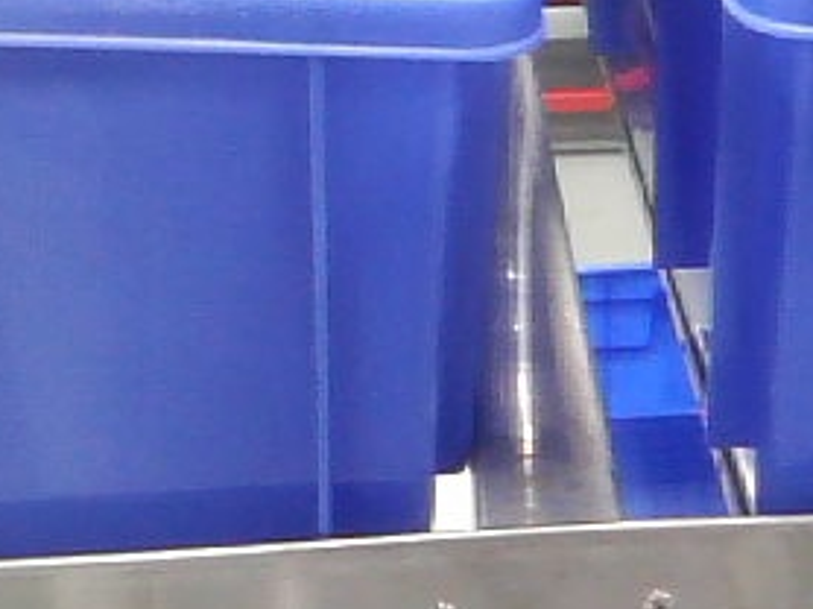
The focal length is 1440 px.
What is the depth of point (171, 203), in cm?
32.5
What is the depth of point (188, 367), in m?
0.349
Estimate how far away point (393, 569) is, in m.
0.370
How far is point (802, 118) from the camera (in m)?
0.325
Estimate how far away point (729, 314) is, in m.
0.386
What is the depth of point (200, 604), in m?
0.369
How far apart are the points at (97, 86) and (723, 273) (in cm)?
16.5
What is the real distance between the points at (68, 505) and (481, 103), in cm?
14.7
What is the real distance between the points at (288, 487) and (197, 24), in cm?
13.2
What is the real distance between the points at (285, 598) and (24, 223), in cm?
11.6
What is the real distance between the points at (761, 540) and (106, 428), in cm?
16.8
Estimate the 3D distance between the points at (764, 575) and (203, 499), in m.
0.148
